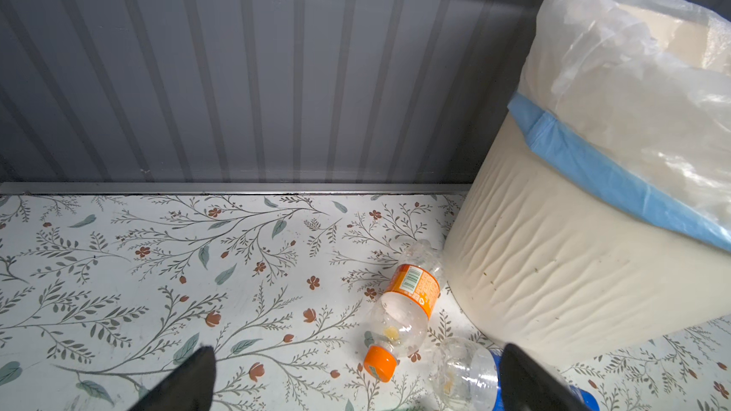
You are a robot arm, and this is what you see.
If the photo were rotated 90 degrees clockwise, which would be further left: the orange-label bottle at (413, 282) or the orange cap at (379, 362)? the orange cap
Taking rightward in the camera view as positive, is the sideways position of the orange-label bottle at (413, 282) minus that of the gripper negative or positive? positive
